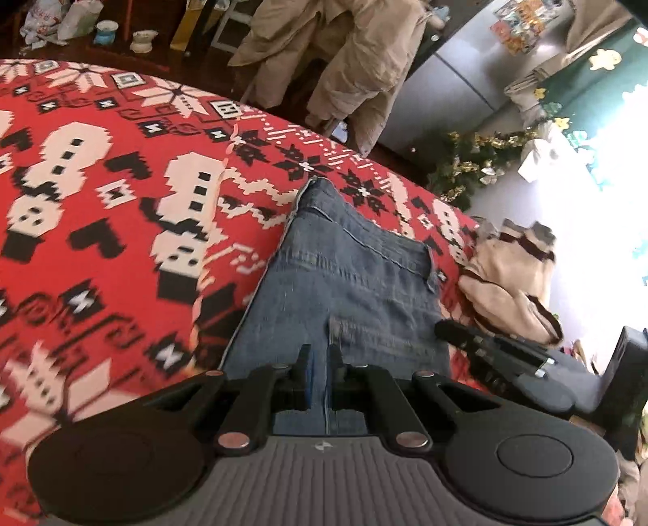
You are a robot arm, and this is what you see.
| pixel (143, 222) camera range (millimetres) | 189 |
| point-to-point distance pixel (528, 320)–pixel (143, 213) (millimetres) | 405 |
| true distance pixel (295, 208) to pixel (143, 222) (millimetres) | 123 |
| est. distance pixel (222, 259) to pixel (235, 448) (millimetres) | 180 |
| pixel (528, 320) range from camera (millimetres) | 297 |
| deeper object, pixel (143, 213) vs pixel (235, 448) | pixel (143, 213) |
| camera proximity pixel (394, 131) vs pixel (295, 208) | pixel (295, 208) |
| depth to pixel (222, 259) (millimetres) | 216 |
